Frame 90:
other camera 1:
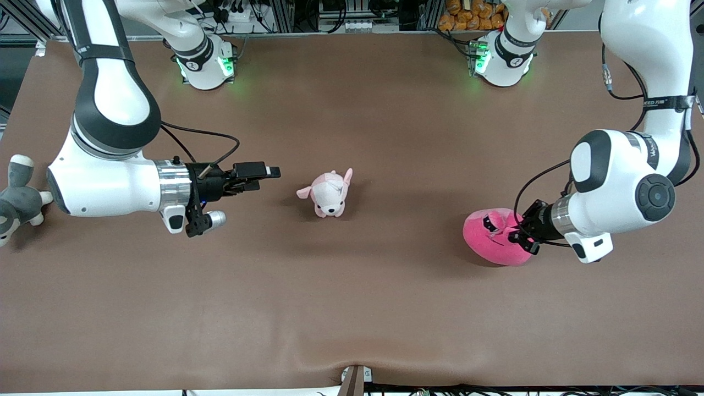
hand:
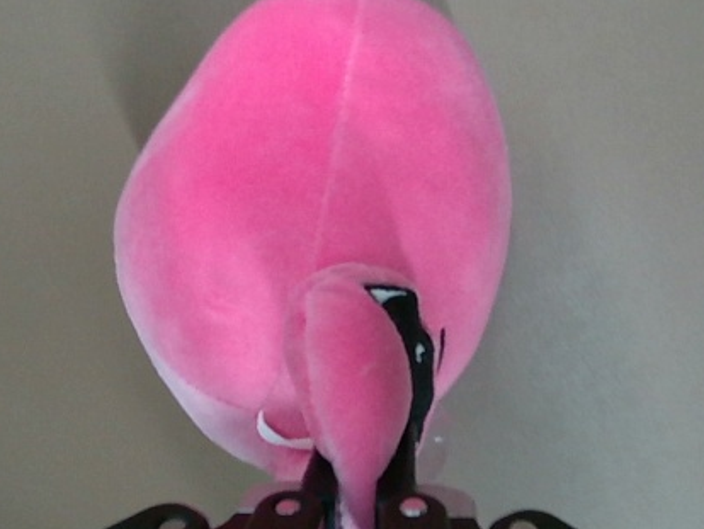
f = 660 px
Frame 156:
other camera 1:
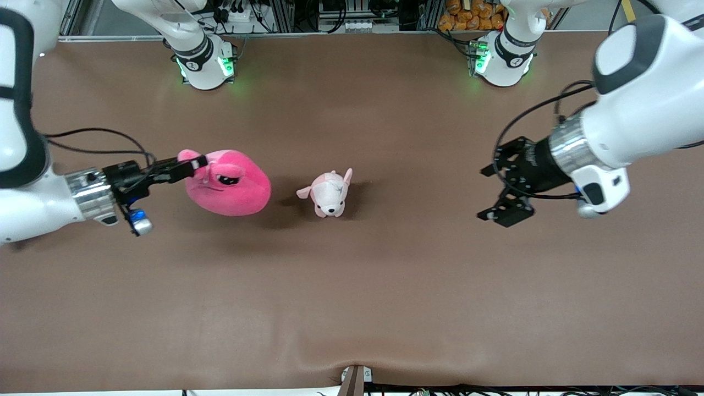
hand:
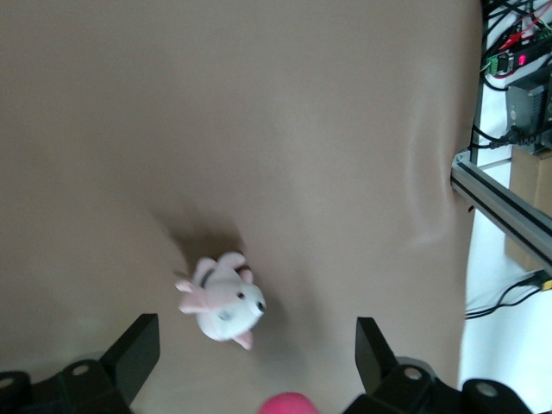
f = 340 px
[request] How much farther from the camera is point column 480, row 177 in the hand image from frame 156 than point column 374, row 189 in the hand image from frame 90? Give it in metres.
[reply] 0.401 m
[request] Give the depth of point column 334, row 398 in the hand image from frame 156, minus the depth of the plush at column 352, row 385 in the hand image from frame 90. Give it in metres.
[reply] 0.854 m
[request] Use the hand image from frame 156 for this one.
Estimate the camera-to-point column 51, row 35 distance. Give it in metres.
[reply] about 0.426 m
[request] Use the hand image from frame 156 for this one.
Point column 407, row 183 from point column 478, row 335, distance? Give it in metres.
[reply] about 0.599 m
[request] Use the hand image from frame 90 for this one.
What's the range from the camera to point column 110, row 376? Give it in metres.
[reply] about 0.374 m
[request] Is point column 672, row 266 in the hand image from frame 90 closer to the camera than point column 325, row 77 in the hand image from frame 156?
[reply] yes
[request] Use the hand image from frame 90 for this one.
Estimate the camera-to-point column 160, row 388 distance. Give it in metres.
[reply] about 0.372 m
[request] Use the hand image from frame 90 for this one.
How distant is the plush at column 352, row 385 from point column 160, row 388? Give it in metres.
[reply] about 0.251 m
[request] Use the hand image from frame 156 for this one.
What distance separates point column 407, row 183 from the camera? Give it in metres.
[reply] about 0.605 m
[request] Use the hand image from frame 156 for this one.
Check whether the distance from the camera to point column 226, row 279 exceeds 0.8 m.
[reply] no
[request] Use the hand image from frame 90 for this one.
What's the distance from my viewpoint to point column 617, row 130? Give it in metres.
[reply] about 0.279 m
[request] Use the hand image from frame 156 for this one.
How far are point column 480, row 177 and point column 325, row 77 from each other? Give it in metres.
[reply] about 0.328 m
